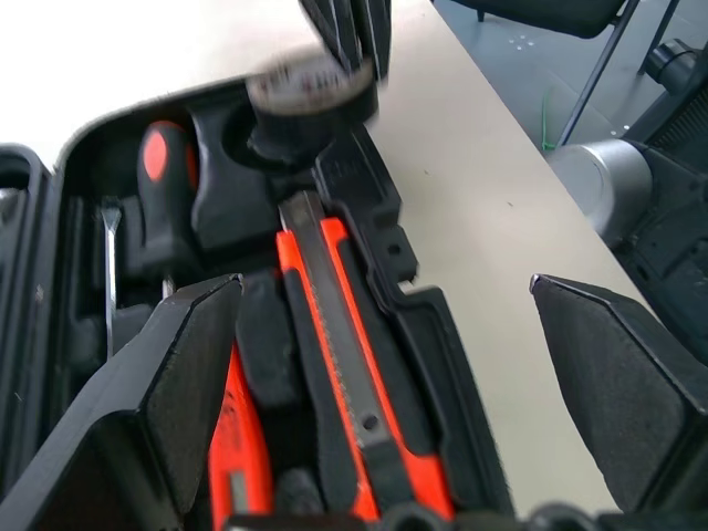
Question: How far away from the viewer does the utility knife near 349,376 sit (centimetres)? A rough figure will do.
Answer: 14 centimetres or so.

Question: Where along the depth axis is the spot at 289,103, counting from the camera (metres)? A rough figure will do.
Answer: Around 0.18 metres.

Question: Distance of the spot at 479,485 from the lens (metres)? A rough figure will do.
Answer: Somewhere near 0.11 metres.

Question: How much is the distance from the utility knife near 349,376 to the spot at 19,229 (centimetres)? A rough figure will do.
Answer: Best guess: 16 centimetres.

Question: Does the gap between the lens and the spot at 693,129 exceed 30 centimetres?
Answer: yep

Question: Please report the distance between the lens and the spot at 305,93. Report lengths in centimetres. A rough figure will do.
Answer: It's roughly 18 centimetres from the lens.

